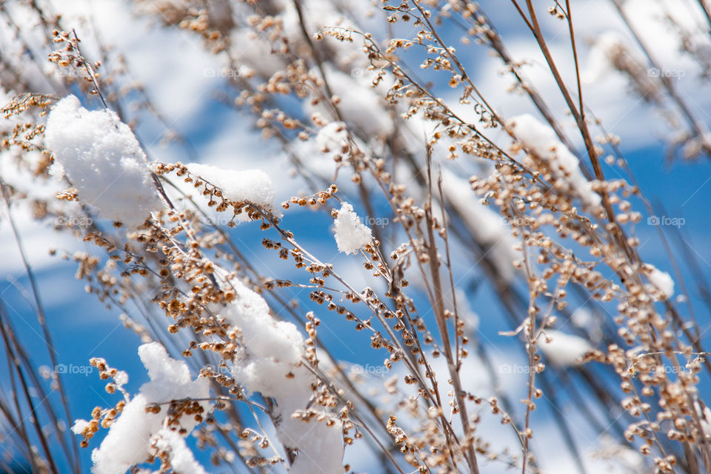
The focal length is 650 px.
Question: At what distance from the camera does the clump of white snow on stem located at (101, 162) appear, in millimetres?
Answer: As far as I can tell, the clump of white snow on stem located at (101, 162) is 267 millimetres from the camera.

Question: What distance is the spot at pixel (170, 398) from the camera at, in millimetres?
Answer: From the viewpoint of this photo, the spot at pixel (170, 398) is 271 millimetres away.

Question: What distance separates the spot at pixel (63, 138) from the clump of white snow on stem located at (101, 162), in millimetres?
Answer: The vector from the spot at pixel (63, 138) to the clump of white snow on stem located at (101, 162) has a length of 18 millimetres.

Question: If I'm looking through this camera, how far away is the spot at pixel (63, 138), in millimetres?
Answer: The spot at pixel (63, 138) sits 265 millimetres from the camera.

Question: The spot at pixel (278, 348) — depth, in millimetres?
Answer: Along the camera's viewing axis, the spot at pixel (278, 348) is 265 millimetres out.

